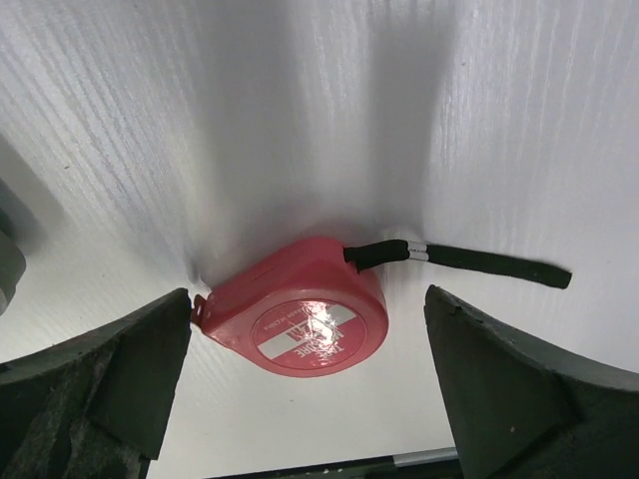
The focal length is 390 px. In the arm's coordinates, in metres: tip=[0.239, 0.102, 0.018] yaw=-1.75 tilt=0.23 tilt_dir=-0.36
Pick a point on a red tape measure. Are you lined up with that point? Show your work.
Red tape measure: pixel (300, 319)
Going straight down, the gripper lands at: (309, 295)
Offset right in the picture ≈ -0.004 m
Offset up in the picture ≈ 0.004 m
Picture right, in the arm's axes = (cos(yaw), sin(yaw)) = (cos(-1.75), sin(-1.75)) = (-0.178, -0.984)
Picture up, in the arm's axes = (-sin(yaw), cos(yaw)) = (0.984, -0.178)
Move = offset right × picture right + offset up × picture up = -0.004 × (-0.178, -0.984) + 0.004 × (0.984, -0.178) = (0.005, 0.003) m
New position = tip + move = (0.239, 0.102) + (0.005, 0.003) = (0.244, 0.105) m
Distance to move = √(0.005² + 0.003²) = 0.006 m
Lined up (within 0.02 m)? 0.006 < 0.02, so yes
